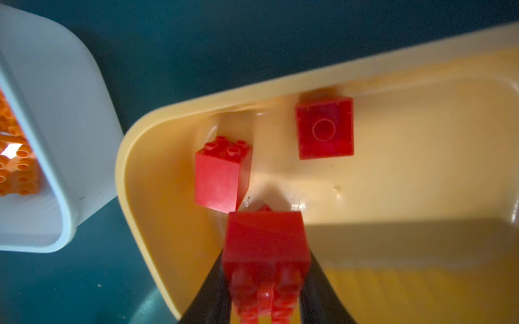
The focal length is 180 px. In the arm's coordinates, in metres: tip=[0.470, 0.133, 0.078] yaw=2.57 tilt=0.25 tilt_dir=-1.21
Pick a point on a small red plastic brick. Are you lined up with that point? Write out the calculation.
Small red plastic brick: at (323, 118)
Where the gripper would land: (259, 259)
Offset right in the picture ≈ 0.030 m
Offset up in the picture ≈ 0.064 m
Picture right, in the arm's axes = (cos(yaw), sin(yaw)) = (cos(2.57), sin(2.57)) = (-0.841, 0.541)
Picture up, in the arm's axes = (-sin(yaw), cos(yaw)) = (-0.541, -0.841)
Move = offset right * picture right + offset up * picture up = 0.030 * (-0.841, 0.541) + 0.064 * (-0.541, -0.841) = (-0.060, -0.038) m
Target = tip + move = (0.470, 0.133) + (-0.060, -0.038) = (0.410, 0.095) m
Distance to move = sqrt((-0.060)^2 + (-0.038)^2) = 0.071 m
Lined up (within 0.02 m)? 0.071 >= 0.02, so no
